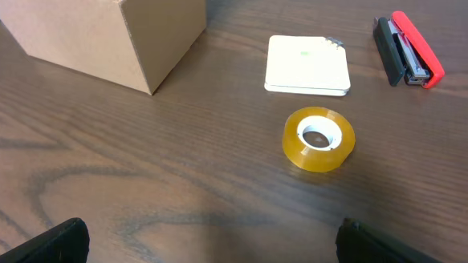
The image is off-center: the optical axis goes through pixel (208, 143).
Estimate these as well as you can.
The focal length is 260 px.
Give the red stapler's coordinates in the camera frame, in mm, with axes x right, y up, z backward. (198, 82, -254)
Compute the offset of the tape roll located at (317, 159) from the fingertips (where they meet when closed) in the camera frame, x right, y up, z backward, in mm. (85, 22, -108)
